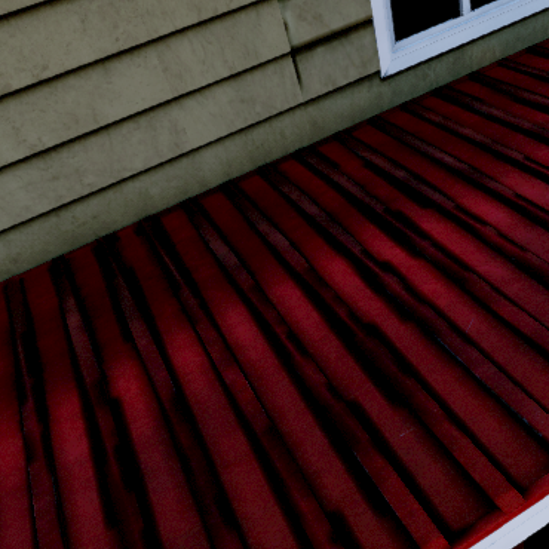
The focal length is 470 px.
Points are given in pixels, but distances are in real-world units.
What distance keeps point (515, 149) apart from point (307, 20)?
3.98 feet

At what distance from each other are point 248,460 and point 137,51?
1877 mm

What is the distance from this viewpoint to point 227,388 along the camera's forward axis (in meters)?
1.66

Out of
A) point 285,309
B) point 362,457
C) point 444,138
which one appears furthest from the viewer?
point 444,138

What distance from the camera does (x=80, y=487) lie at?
1.49 metres

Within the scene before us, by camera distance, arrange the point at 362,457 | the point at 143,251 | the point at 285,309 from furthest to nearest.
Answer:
the point at 143,251
the point at 285,309
the point at 362,457

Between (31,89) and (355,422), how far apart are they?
6.42 feet

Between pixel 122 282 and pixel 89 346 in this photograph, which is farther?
pixel 122 282

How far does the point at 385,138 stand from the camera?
266cm

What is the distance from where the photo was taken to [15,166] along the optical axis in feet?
7.44

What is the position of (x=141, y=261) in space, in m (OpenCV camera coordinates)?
(-0.63, -0.05, 2.30)

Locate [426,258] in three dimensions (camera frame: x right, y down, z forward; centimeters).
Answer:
(62, -5, 193)

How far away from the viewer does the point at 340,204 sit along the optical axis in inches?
91.2

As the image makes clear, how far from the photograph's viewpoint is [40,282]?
2.34 m

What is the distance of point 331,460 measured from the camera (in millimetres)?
1384

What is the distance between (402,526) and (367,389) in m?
0.45

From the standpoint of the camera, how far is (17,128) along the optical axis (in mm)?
2214

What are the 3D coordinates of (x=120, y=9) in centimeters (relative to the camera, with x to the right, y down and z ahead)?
(-66, -112, 221)

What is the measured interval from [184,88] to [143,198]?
570 mm

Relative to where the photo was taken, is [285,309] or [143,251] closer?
[285,309]

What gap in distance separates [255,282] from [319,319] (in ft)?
1.20

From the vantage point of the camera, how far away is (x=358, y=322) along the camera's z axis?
68.2 inches

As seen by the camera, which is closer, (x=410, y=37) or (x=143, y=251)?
(x=143, y=251)
